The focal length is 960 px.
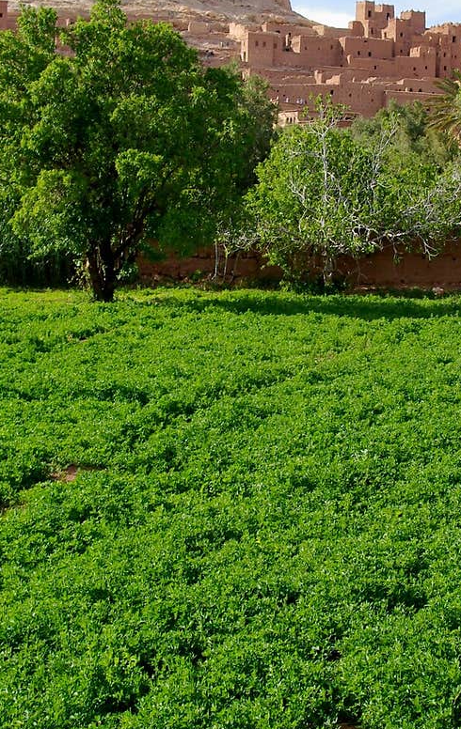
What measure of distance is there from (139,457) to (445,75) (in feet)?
241

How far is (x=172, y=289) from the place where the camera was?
25.5m

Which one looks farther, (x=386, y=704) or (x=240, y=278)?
(x=240, y=278)

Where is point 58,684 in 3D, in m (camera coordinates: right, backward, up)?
(-1.14, -6.50, -2.14)

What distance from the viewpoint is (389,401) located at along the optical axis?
41.7 feet

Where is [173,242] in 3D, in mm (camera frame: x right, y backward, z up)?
(-1245, -21263, 2690)

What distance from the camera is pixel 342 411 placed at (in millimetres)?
12401

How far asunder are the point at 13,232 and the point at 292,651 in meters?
22.0

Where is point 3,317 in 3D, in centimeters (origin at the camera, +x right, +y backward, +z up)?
(-436, -1883, 90)

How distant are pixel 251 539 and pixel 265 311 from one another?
12.1 meters

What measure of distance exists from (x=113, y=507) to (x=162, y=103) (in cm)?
1383

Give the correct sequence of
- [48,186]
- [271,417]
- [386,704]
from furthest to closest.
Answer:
[48,186], [271,417], [386,704]

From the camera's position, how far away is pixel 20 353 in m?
15.7

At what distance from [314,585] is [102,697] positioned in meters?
2.02

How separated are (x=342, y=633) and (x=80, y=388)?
7.42 meters

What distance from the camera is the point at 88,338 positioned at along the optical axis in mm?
17217

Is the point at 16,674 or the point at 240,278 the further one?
the point at 240,278

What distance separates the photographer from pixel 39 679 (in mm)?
6606

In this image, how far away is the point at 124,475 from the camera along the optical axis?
34.1ft

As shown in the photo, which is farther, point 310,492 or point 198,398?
point 198,398

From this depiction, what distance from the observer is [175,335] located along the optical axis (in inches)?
674

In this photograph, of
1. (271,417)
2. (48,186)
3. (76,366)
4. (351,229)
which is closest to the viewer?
(271,417)

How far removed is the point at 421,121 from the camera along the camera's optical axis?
52.8 m
